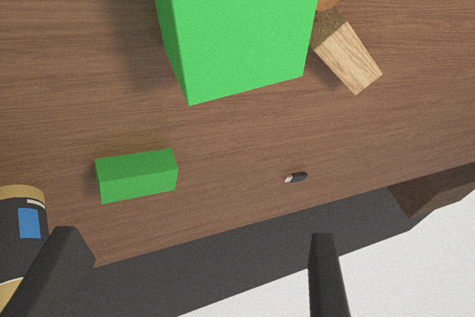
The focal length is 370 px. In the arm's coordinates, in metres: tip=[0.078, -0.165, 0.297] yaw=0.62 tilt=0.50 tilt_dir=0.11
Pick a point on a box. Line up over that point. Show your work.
Box: pixel (234, 43)
Going straight down, the gripper lands: above the image
Gap right in the image ≈ 0.063 m
Gap up in the image ≈ -0.051 m
Image right, in the arm's axes = (cos(yaw), sin(yaw)) = (cos(0.62), sin(0.62)) = (0.814, 0.581)
Image up, in the arm's axes = (-sin(yaw), cos(yaw)) = (-0.581, 0.814)
Move = gap right × image right + gap up × image up = 0.063 × (0.814, 0.581) + (-0.051) × (-0.581, 0.814) = (0.081, -0.005) m
Goal = tip + move = (0.078, -0.165) + (0.081, -0.005) = (0.159, -0.170) m
Length of the move = √(0.081² + (-0.005)²) = 0.081 m
Lined up before moving (within 0.02 m)? 0.081 ≥ 0.02, so no
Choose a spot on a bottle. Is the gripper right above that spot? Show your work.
Bottle: pixel (15, 238)
Going straight down, the gripper lands: above the image
Gap right in the image ≈ -0.157 m
Gap up in the image ≈ -0.203 m
Image right, in the arm's axes = (cos(yaw), sin(yaw)) = (cos(0.62), sin(0.62)) = (0.814, 0.581)
Image up, in the arm's axes = (-sin(yaw), cos(yaw)) = (-0.581, 0.814)
Move = gap right × image right + gap up × image up = -0.157 × (0.814, 0.581) + (-0.203) × (-0.581, 0.814) = (-0.010, -0.256) m
Goal = tip + move = (0.078, -0.165) + (-0.010, -0.256) = (0.068, -0.421) m
Length of the move = √((-0.010)² + (-0.256)²) = 0.256 m
Lined up (within 0.02 m)? 0.256 ≥ 0.02, so no
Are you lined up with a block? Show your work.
Block: pixel (342, 50)
Going straight down, the gripper lands: above the image
Gap right in the image ≈ 0.180 m
Gap up in the image ≈ -0.126 m
Image right, in the arm's axes = (cos(yaw), sin(yaw)) = (cos(0.62), sin(0.62)) = (0.814, 0.581)
Image up, in the arm's axes = (-sin(yaw), cos(yaw)) = (-0.581, 0.814)
Move = gap right × image right + gap up × image up = 0.180 × (0.814, 0.581) + (-0.126) × (-0.581, 0.814) = (0.220, 0.002) m
Goal = tip + move = (0.078, -0.165) + (0.220, 0.002) = (0.298, -0.163) m
Length of the move = √(0.220² + 0.002²) = 0.220 m
Lined up (within 0.02 m)? 0.220 ≥ 0.02, so no
